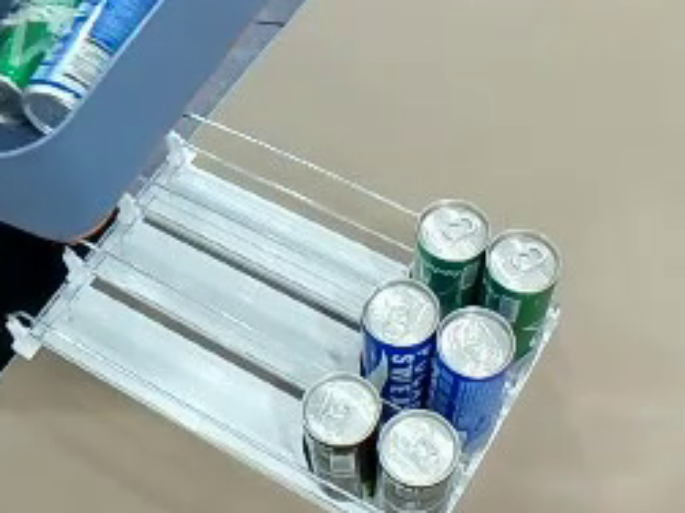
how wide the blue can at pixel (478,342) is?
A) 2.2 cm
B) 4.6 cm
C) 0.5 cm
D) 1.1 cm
B)
